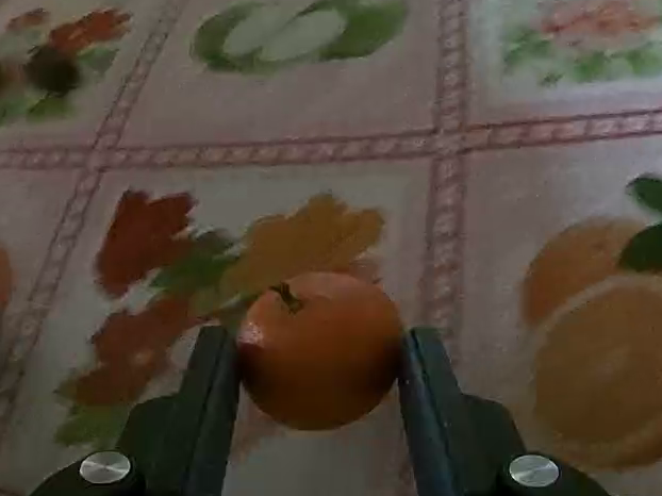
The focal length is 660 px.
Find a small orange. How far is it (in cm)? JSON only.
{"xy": [318, 348], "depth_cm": 11.2}
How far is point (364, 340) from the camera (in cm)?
11.3
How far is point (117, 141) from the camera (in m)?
0.23
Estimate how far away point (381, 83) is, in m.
0.21
